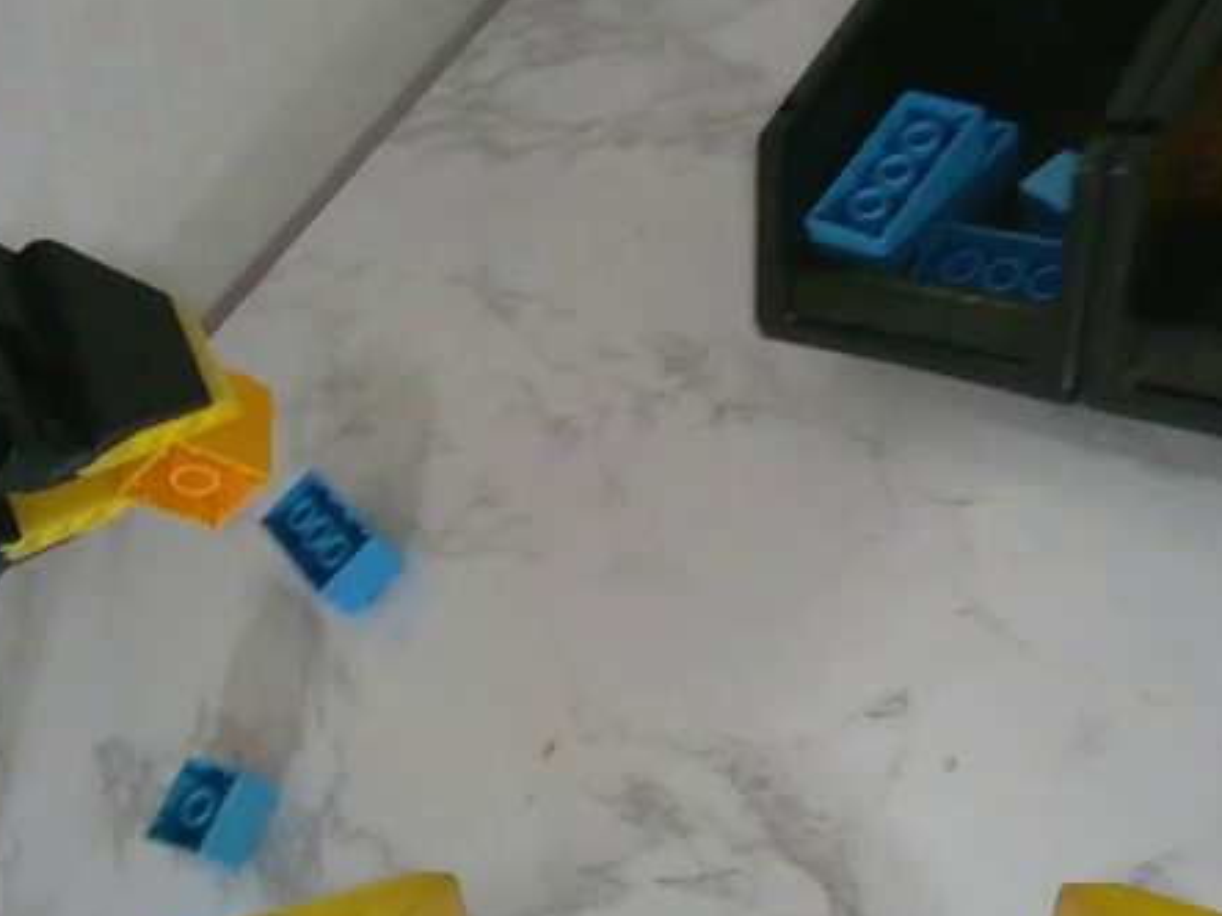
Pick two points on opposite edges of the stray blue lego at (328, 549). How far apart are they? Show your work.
Physical size ≈ 3.1 cm
Opposite edges: (304, 573), (361, 517)
Size in pixels = √((361 − 304)² + (573 − 517)²) = 80 px
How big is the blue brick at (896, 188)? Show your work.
Physical size ≈ 7.0 cm
Opposite edges: (842, 258), (964, 102)
Size in pixels = √((964 − 842)² + (258 − 102)²) = 198 px
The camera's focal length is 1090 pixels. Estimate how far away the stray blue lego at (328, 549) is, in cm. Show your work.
Distance = focal length × physical size / size in pixels = 1090 × 3.1 / 80 = 42.2 cm
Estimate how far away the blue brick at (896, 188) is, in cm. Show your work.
Distance = focal length × physical size / size in pixels = 1090 × 7.0 / 198 = 38.5 cm
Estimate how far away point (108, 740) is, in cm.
44.8
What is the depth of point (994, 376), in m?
0.330
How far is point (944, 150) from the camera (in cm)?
37.4
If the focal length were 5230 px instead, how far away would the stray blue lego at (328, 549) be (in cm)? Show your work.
Distance = focal length × physical size / size in pixels = 5230 × 3.1 / 80 = 202.7 cm
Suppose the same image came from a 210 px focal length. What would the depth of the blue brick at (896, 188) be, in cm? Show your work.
Distance = focal length × physical size / size in pixels = 210 × 7.0 / 198 = 7.4 cm
